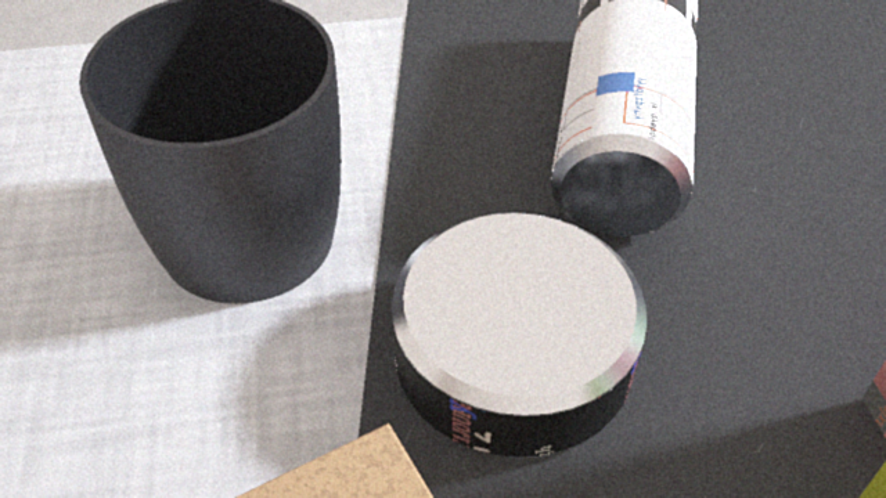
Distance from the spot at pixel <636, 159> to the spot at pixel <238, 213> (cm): 14.2
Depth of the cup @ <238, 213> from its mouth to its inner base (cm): 8.4
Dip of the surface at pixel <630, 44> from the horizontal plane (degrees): 8
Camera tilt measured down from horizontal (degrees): 49
